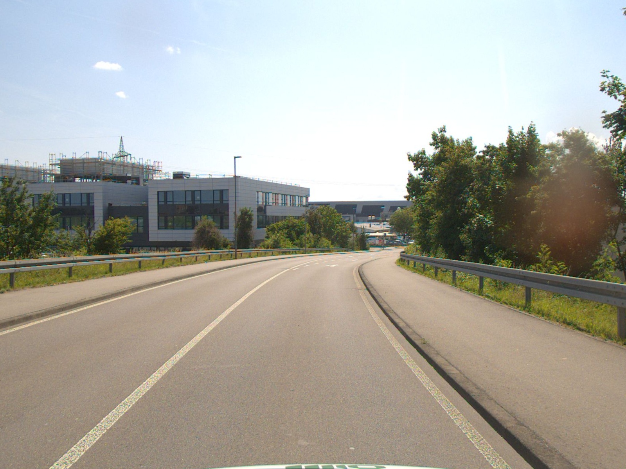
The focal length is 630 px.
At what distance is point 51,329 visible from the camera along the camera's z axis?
10160mm

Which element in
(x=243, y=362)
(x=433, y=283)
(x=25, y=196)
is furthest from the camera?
(x=25, y=196)

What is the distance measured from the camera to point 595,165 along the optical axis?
2107 centimetres

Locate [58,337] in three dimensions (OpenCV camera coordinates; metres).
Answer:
(-3.76, 1.46, 9.28)

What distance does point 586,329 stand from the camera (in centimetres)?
952

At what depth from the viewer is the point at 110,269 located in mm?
24653

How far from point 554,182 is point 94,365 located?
55.8ft

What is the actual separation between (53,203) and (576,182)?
19.4 m

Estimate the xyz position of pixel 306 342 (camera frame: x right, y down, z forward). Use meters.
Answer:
(-0.09, 1.51, 9.29)

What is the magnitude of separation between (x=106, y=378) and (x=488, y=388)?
395 centimetres

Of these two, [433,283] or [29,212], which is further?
[29,212]

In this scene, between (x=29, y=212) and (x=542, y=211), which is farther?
(x=29, y=212)

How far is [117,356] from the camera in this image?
8.01 meters

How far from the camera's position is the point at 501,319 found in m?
11.1

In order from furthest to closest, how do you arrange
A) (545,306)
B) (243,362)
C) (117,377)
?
(545,306) → (243,362) → (117,377)

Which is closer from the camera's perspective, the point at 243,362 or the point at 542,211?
the point at 243,362

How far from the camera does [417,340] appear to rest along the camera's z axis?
918cm

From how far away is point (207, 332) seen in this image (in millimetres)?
10131

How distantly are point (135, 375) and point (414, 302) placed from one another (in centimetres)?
877

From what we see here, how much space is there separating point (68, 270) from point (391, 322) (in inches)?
552

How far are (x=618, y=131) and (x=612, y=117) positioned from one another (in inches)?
13.5

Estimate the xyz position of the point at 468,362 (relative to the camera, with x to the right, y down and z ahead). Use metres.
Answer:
(1.81, 1.41, 7.37)

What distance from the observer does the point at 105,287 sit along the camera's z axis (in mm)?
17832
